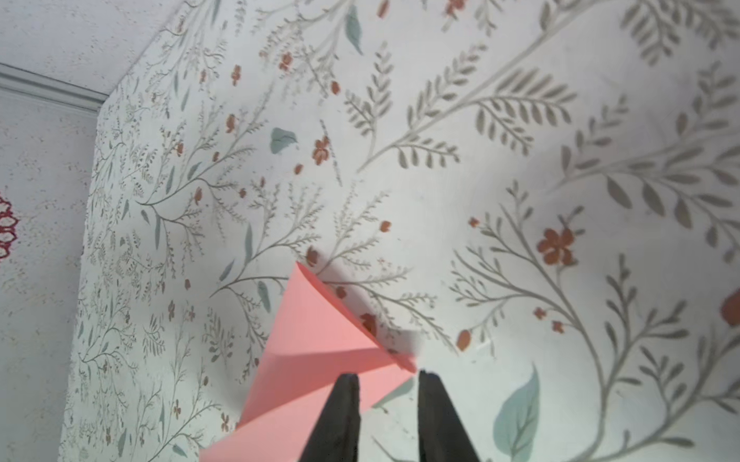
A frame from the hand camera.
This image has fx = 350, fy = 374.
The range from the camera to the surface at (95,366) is 50.5 cm.
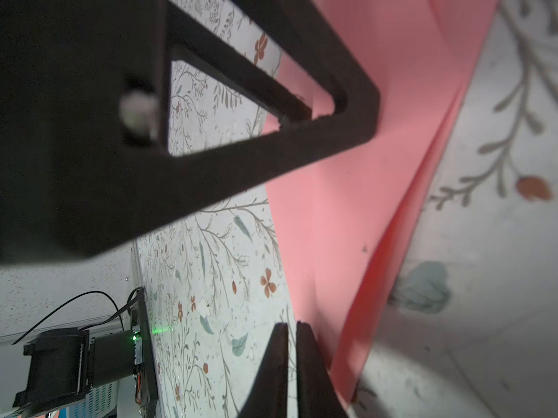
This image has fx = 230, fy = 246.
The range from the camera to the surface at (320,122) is 6.0 cm.
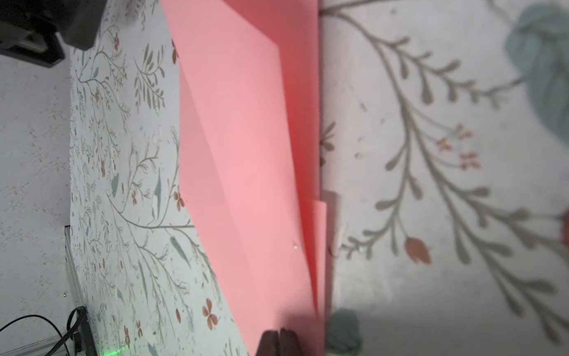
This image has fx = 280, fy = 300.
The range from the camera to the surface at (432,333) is 6.3 cm.
